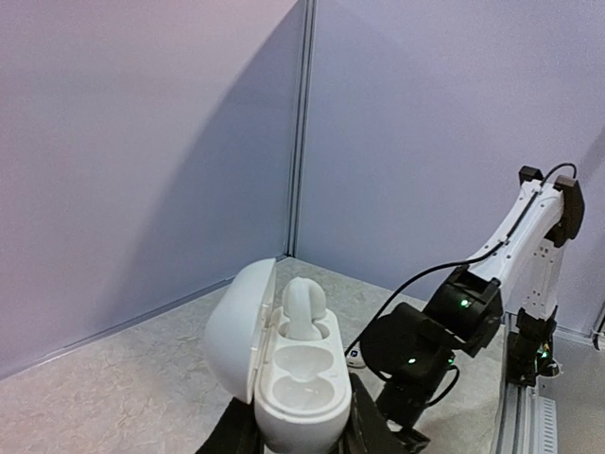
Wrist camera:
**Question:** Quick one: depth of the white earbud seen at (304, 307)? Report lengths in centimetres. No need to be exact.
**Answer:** 10

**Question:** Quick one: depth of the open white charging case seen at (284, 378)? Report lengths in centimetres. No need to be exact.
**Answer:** 7

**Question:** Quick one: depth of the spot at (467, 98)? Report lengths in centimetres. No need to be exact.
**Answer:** 72

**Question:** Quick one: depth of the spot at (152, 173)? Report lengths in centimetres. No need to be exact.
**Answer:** 63

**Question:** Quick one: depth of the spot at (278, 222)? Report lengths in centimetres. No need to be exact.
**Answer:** 106

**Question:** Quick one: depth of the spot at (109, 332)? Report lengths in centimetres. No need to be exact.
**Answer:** 57

